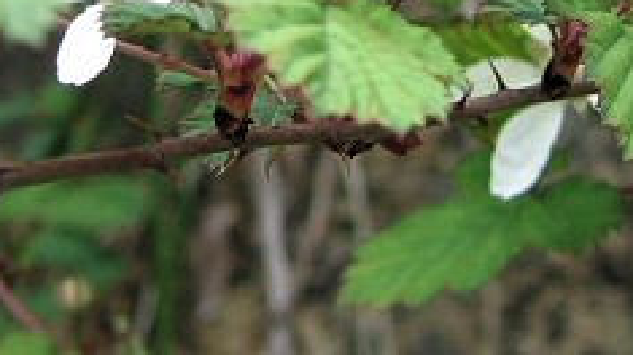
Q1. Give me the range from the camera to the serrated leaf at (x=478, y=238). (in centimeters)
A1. Looks like 34.7 cm.

